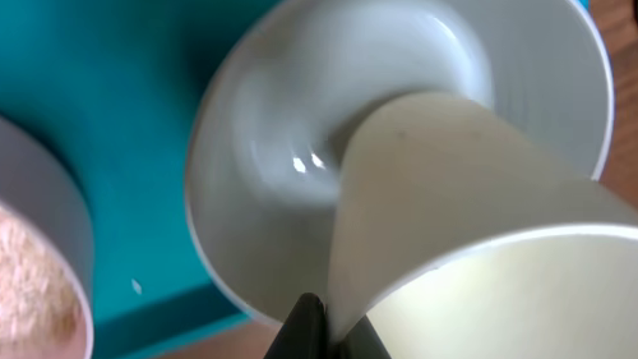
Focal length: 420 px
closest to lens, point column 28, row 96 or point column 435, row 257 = Point column 435, row 257
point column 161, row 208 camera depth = 156 mm
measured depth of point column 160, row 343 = 173 mm
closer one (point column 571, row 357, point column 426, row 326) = Point column 571, row 357
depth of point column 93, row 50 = 125 mm
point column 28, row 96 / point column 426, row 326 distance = 141 mm
